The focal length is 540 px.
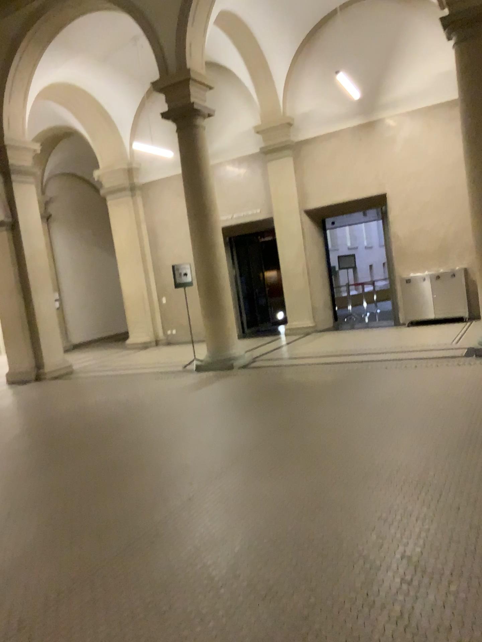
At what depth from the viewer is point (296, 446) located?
4.28 metres

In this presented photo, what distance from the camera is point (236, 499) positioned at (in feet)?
11.3

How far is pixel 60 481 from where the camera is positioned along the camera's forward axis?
422cm

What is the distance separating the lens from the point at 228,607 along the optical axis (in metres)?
2.34

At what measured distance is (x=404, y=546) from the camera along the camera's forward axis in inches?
103

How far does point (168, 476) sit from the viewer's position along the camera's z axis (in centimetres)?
399

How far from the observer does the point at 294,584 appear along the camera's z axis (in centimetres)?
243

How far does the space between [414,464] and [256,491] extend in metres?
1.08

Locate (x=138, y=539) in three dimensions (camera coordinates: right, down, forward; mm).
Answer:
(-583, 1290, 3074)

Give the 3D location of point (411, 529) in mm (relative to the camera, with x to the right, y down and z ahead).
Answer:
(889, 1114, 2777)

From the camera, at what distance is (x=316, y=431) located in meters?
4.58

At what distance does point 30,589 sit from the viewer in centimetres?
270

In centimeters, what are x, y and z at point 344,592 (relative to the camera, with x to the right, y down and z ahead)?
(45, 120, 232)

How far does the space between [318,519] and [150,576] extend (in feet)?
3.17
